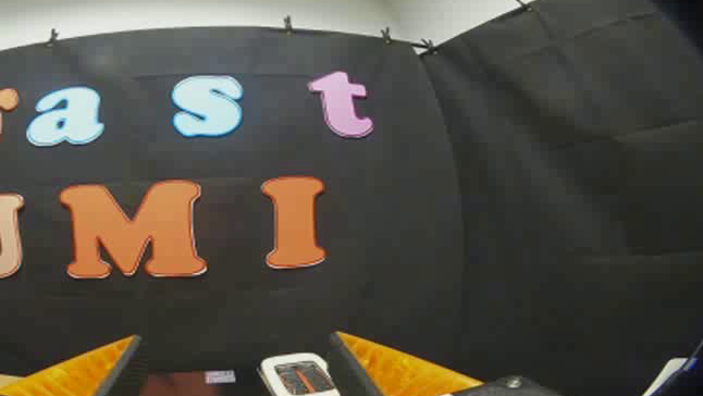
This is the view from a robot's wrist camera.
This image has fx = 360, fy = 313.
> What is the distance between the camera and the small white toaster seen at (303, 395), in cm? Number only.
53.6
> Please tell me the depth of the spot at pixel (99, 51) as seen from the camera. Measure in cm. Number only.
78.8
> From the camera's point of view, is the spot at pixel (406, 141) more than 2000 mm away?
No
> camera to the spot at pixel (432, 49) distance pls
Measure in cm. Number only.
125.4
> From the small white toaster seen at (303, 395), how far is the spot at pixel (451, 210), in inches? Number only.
33.4
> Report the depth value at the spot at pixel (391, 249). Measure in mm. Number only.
1089
